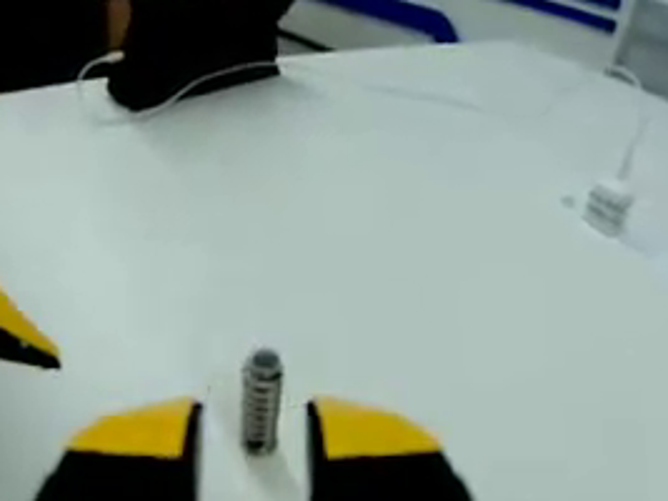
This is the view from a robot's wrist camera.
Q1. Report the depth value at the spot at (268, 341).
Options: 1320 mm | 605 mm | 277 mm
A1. 277 mm

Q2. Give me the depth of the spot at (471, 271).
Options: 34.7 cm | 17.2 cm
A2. 34.7 cm

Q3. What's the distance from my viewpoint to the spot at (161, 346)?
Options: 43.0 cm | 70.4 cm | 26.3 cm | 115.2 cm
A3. 26.3 cm

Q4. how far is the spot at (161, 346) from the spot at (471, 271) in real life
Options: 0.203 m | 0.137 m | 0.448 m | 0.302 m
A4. 0.203 m

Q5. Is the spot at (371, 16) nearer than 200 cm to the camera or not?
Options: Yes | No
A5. No

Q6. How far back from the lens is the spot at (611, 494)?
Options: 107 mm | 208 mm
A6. 208 mm

